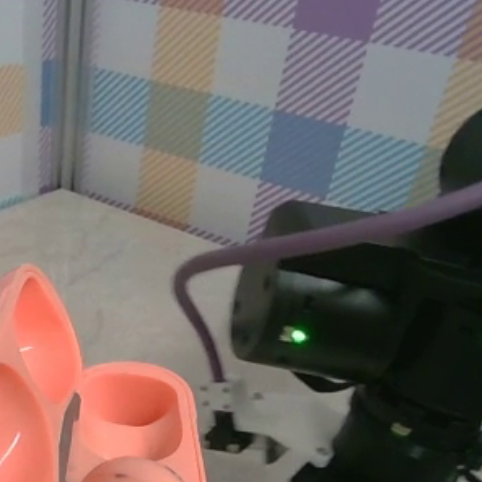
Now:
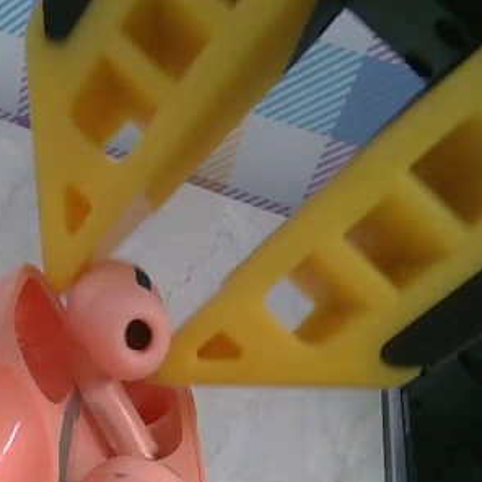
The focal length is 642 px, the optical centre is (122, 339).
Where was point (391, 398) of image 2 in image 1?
out of view
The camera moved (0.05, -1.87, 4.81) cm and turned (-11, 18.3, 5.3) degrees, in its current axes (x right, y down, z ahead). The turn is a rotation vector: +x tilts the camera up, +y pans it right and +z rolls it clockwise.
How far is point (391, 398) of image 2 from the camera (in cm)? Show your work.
Match in image 1: out of view, so can't triangulate
Estimated depth ~ 48.4 cm
